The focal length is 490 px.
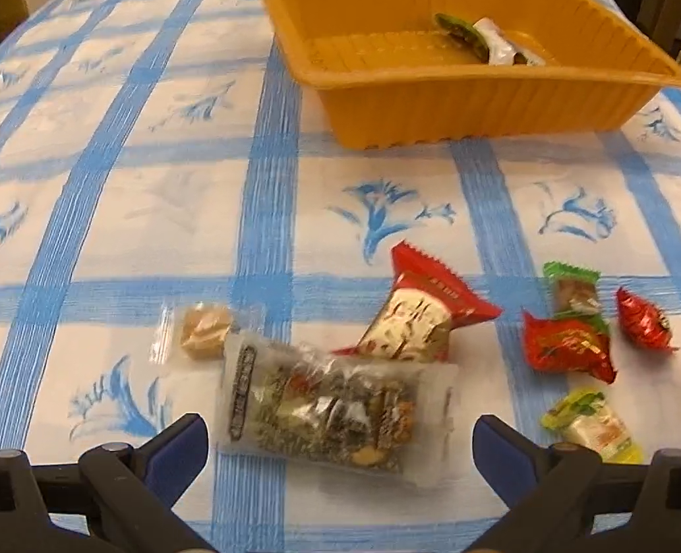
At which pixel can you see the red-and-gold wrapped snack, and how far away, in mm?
(420, 314), 181 mm

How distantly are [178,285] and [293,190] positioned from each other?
82mm

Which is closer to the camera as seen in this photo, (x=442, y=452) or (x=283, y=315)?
(x=442, y=452)

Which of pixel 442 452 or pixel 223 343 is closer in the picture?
pixel 442 452

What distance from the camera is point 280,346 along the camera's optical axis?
176mm

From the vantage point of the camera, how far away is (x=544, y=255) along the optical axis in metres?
0.239

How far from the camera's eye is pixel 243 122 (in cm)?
30.6

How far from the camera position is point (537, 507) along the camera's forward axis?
0.229ft

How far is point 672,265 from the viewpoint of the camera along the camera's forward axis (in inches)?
9.36

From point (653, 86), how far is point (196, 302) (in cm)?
31.4

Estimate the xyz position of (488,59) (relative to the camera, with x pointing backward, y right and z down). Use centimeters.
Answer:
(-34.5, 11.4, -17.0)

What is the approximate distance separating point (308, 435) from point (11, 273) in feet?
0.646

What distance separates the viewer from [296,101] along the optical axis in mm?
320

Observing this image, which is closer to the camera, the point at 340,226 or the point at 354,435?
the point at 354,435

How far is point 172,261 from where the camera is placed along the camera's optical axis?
236 mm

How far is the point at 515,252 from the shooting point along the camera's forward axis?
24.0 centimetres

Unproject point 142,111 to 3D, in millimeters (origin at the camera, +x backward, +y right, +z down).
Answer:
(-321, -142, -121)
